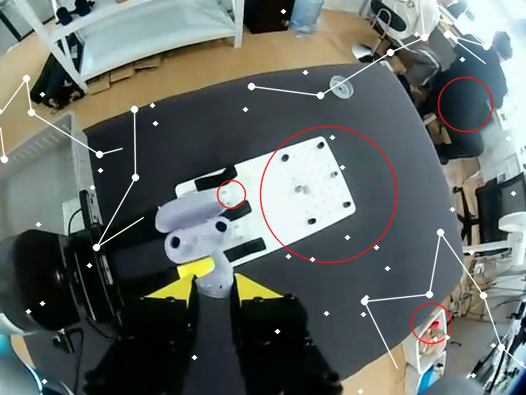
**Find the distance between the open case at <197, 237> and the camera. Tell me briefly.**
Around 5.9 inches.

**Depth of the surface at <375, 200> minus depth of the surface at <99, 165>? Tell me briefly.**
By about 3.2 inches.

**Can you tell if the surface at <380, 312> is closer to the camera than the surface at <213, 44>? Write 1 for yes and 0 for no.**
1

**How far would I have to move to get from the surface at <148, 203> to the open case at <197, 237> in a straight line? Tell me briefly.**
About 10.3 inches.

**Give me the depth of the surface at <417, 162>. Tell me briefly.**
Approximately 19.1 inches.

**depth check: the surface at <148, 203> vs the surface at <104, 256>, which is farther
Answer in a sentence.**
It's the surface at <148, 203>.

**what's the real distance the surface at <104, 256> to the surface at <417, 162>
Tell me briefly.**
approx 25.1 inches

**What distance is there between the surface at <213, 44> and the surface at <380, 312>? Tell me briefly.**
About 68.5 inches apart.

